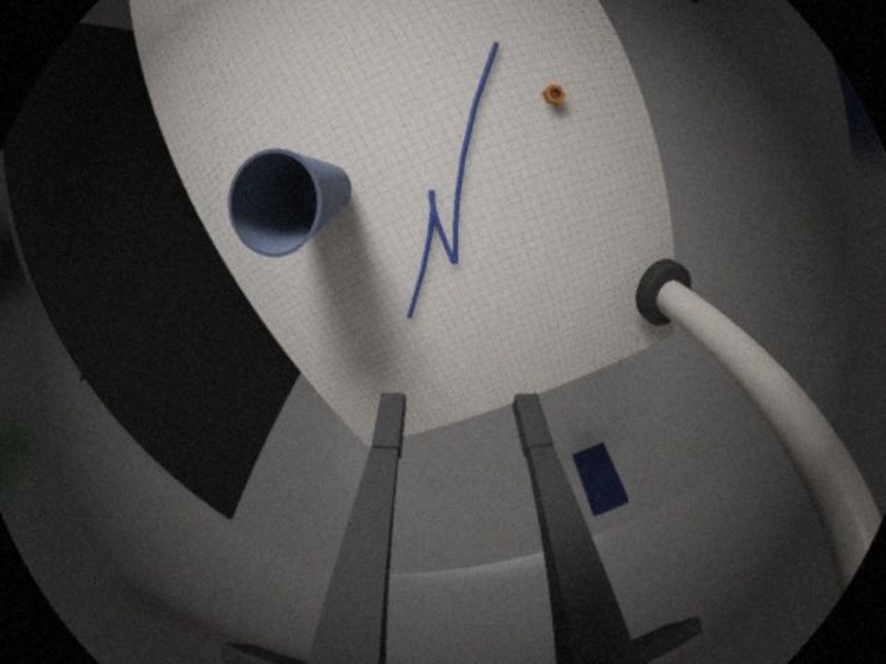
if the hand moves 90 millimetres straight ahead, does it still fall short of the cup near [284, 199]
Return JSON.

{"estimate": true}

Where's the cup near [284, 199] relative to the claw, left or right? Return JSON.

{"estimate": "left"}

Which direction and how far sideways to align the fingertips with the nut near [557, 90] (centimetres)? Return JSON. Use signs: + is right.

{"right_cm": 10.5}

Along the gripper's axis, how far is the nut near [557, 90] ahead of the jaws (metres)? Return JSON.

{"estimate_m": 0.218}

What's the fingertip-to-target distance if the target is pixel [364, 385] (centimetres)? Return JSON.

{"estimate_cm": 29.7}

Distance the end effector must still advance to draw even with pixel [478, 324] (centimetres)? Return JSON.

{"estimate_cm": 20.8}

